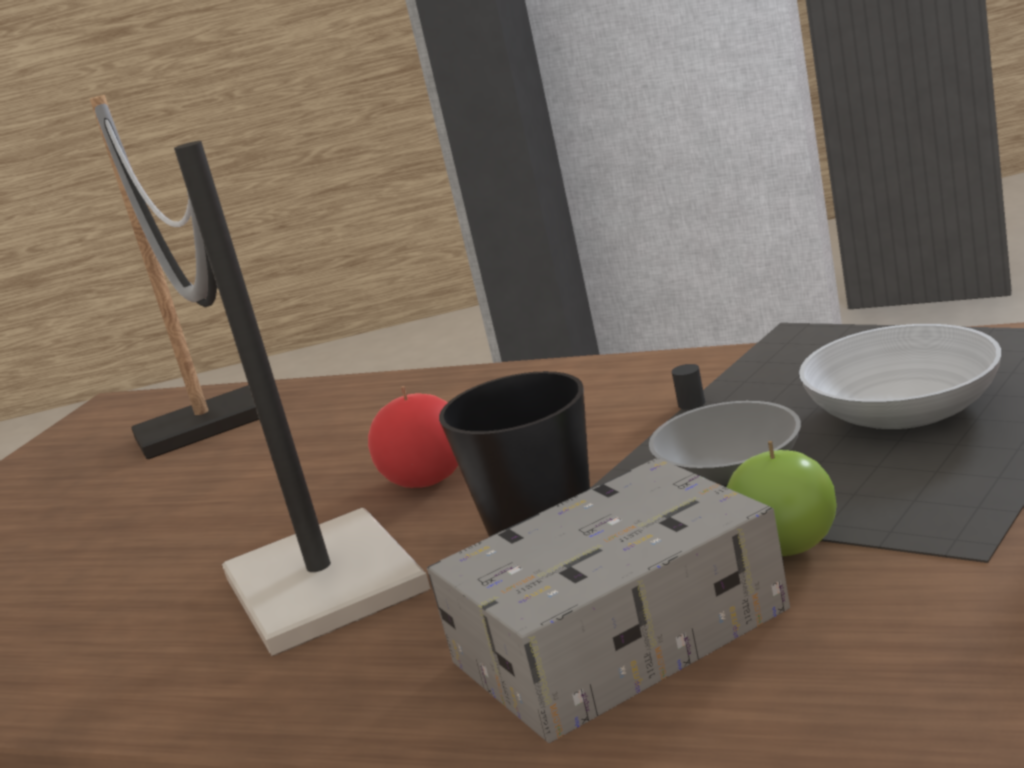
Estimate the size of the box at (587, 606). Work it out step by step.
Physical size ≈ 18.6 cm
Edge pixels: (460, 668), (774, 518)
Size in pixels = √((774 - 460)² + (668 - 518)²) = 348 px
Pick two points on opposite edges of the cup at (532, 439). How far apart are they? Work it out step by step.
Physical size ≈ 8.2 cm
Edge pixels: (460, 470), (585, 417)
Size in pixels = √((585 - 460)² + (470 - 417)²) = 136 px
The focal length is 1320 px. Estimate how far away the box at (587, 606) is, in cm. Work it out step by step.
Distance from the camera = focal length · physical size / size in pixels = 1320 · 18.6 / 348 = 70.6 cm
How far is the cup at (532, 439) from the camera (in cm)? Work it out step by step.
Distance from the camera = focal length · physical size / size in pixels = 1320 · 8.2 / 136 = 79.6 cm
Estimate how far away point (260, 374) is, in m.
0.788
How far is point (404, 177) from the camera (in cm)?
426.2
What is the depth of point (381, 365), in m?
4.072
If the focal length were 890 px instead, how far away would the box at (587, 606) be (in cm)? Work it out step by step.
Distance from the camera = focal length · physical size / size in pixels = 890 · 18.6 / 348 = 47.6 cm
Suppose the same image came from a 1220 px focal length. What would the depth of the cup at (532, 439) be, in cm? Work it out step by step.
Distance from the camera = focal length · physical size / size in pixels = 1220 · 8.2 / 136 = 73.6 cm
